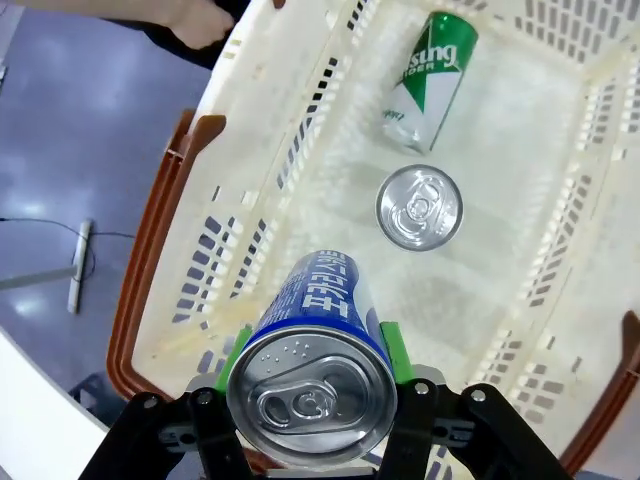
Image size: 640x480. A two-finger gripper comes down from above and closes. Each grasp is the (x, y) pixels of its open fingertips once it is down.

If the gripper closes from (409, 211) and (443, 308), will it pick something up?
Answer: No

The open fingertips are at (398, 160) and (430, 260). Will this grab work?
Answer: Yes

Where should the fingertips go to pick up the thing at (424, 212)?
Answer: [[393, 159], [438, 260]]

